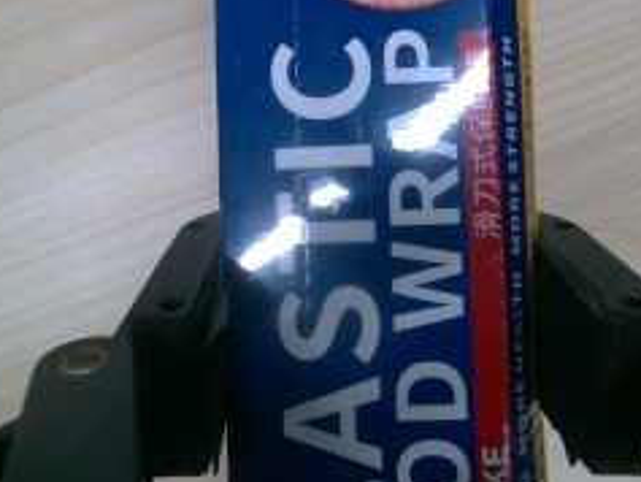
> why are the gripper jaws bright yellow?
they aren't, they're black
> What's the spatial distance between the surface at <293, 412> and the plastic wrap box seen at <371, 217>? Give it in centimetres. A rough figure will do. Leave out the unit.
3
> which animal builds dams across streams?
the beaver
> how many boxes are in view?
just one
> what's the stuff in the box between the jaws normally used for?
covering and wrapping food
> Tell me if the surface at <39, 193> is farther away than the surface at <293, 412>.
Yes.
